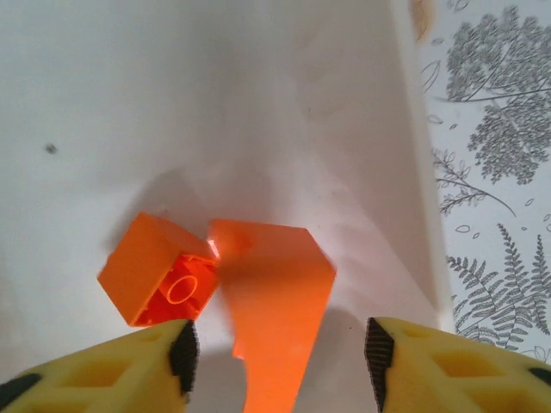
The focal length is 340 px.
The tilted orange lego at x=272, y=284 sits 16 mm from the gripper's fingertips.
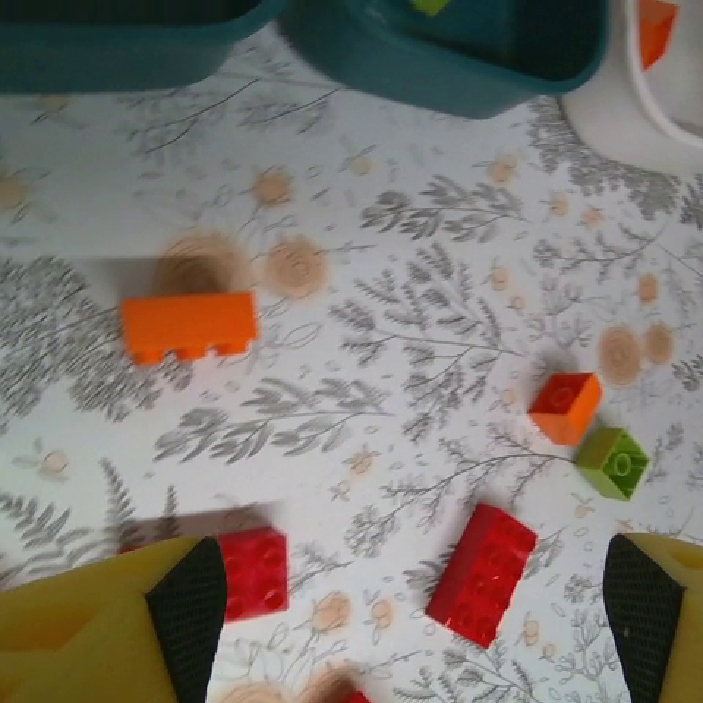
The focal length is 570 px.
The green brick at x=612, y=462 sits 268 mm from the gripper's fingertips.
